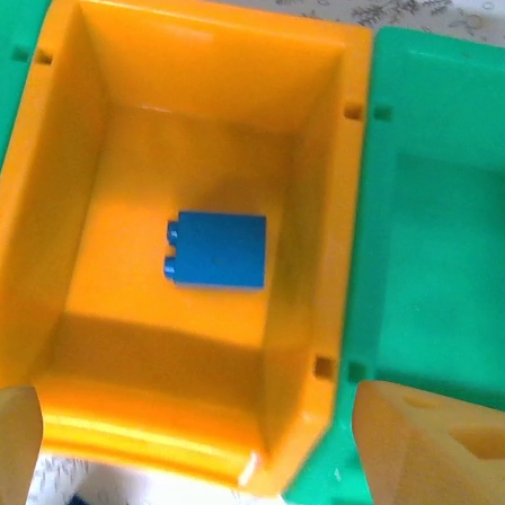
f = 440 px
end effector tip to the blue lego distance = 4 inches
